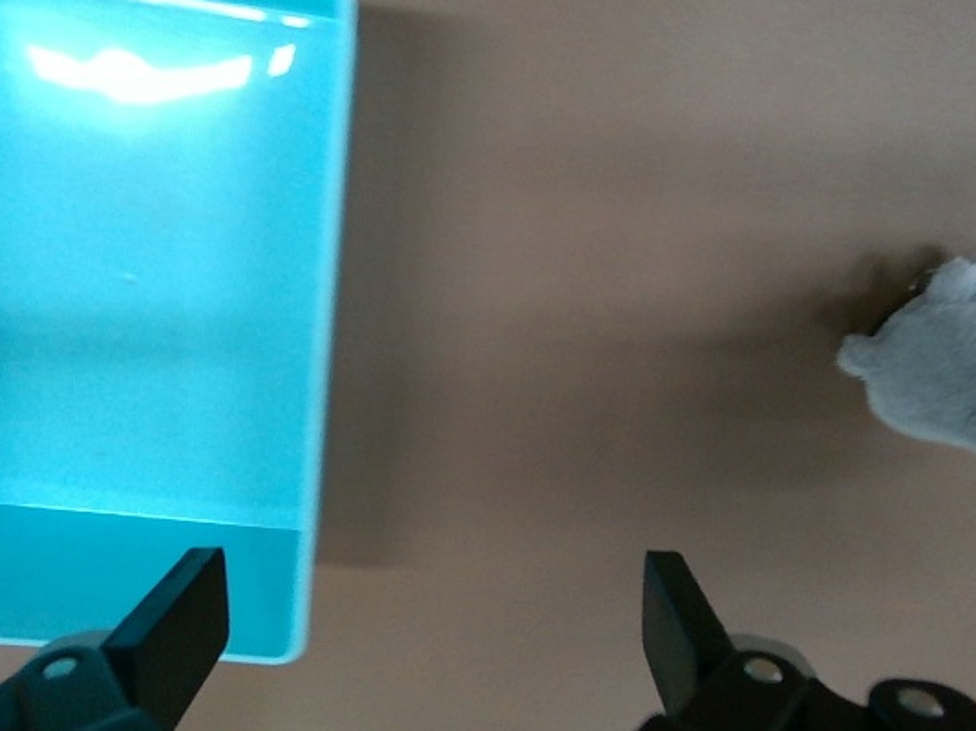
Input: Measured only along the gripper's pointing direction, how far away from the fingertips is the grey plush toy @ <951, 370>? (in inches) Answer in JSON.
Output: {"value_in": 8.6}
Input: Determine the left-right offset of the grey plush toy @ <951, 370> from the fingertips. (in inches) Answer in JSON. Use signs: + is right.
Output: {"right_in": 10.5}
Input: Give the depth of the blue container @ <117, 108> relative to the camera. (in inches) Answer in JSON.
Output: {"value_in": 14.3}
